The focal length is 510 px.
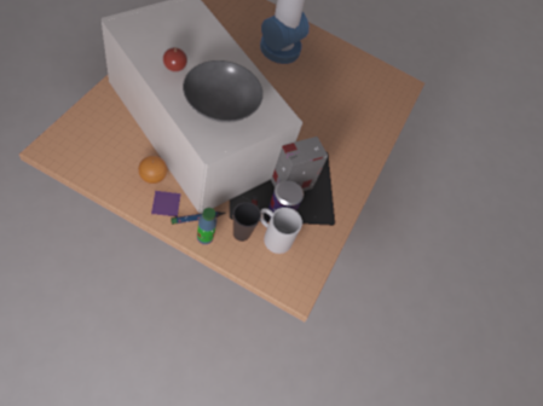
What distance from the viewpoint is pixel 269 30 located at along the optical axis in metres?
1.595

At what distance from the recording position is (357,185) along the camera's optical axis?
1474mm

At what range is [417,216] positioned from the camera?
231.6cm

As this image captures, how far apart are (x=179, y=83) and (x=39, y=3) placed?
5.724 ft

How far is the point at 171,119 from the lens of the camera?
1195mm

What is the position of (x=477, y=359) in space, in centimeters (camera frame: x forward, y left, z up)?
(202.0, -83.0, -63.3)

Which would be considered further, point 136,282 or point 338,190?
point 136,282

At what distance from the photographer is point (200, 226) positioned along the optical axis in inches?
48.30

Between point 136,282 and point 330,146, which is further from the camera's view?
point 136,282

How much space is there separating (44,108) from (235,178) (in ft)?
4.468

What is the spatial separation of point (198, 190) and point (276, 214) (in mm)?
201

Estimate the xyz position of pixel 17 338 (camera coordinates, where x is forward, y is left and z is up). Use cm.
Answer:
(177.3, 85.5, -45.8)

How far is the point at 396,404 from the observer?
73.94 inches

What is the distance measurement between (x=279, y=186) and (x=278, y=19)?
591mm

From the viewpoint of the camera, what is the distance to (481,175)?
251.4cm

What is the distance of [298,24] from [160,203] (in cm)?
72.2

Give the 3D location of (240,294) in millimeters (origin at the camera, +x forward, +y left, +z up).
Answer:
(1985, 121, -354)

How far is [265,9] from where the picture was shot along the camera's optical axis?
1786 millimetres

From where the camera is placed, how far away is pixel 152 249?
6.607ft

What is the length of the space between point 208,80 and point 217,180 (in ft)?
0.819
